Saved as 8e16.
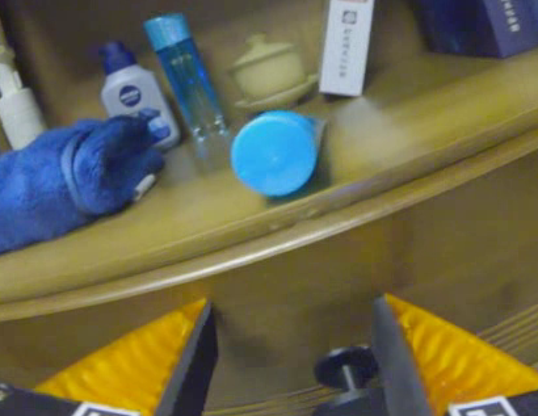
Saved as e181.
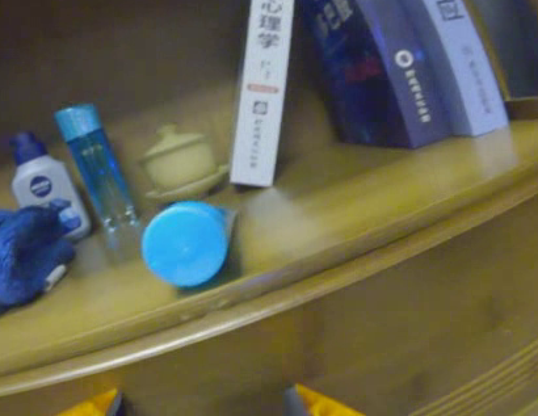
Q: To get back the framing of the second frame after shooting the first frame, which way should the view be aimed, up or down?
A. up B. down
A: A. up
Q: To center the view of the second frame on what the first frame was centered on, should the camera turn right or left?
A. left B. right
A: A. left
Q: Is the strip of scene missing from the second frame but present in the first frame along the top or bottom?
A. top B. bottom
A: B. bottom
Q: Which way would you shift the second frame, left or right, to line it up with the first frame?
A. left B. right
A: B. right
